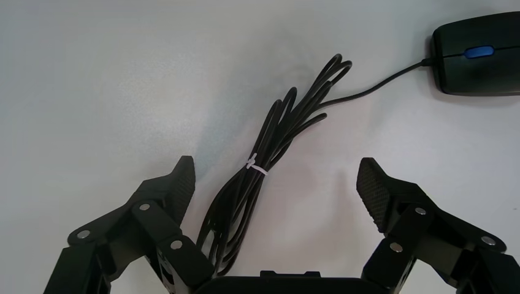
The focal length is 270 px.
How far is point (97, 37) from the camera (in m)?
0.164
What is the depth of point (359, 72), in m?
0.182
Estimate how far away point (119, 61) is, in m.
0.165
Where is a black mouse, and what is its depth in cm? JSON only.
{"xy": [474, 55], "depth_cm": 18.0}
